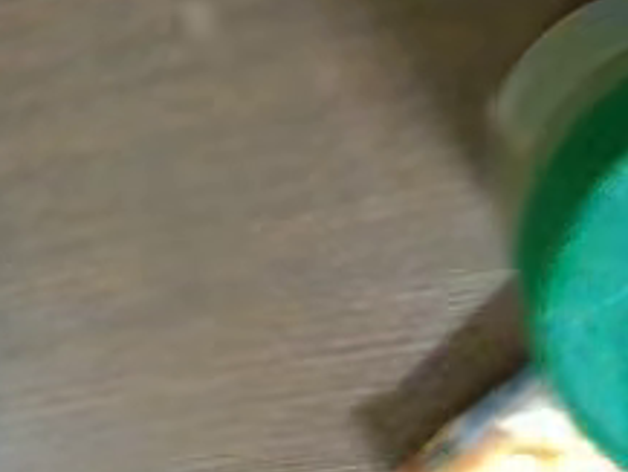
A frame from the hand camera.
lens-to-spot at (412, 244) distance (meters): 0.221
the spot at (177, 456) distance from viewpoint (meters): 0.248
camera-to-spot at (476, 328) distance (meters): 0.228
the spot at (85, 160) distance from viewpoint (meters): 0.218
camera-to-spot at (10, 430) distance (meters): 0.249
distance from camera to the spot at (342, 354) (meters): 0.233
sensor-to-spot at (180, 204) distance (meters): 0.221
